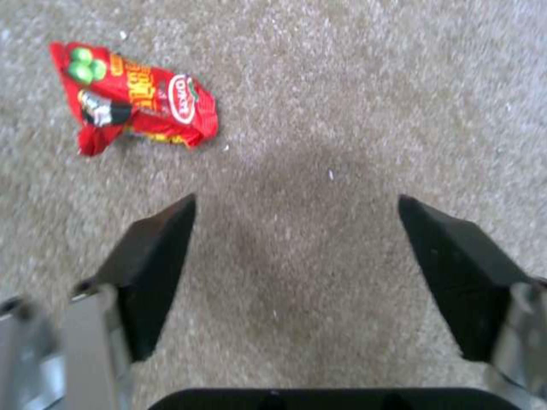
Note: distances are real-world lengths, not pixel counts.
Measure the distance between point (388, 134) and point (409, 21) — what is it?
5.4 cm

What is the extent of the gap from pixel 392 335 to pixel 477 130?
113 millimetres

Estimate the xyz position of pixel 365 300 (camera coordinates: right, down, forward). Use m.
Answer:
(0.053, 0.041, 0.159)

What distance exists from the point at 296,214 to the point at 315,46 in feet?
0.233

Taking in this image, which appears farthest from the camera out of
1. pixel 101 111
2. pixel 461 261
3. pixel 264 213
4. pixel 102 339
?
pixel 264 213

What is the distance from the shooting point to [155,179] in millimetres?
139

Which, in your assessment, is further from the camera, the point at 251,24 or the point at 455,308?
the point at 251,24

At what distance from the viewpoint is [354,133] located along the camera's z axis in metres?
0.157

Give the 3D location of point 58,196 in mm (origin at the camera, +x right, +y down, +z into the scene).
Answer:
(-103, -3, 131)

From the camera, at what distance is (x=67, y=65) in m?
0.119

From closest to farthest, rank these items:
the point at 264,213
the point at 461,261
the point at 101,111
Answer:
the point at 461,261 < the point at 101,111 < the point at 264,213

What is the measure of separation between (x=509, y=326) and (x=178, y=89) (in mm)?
142

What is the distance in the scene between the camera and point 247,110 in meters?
0.147

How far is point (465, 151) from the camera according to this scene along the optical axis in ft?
0.575

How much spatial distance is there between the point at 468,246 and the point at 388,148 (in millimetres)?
81

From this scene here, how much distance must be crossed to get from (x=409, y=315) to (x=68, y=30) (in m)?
0.217

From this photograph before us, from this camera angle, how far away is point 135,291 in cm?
7.5

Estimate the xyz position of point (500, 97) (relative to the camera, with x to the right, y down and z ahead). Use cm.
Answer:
(15.0, -5.4, 18.1)

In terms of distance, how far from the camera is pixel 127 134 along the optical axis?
0.137 m

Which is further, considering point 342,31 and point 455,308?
point 342,31

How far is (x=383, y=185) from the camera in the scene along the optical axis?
0.160 meters

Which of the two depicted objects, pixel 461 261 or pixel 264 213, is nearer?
pixel 461 261

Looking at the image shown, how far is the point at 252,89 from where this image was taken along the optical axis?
0.148m
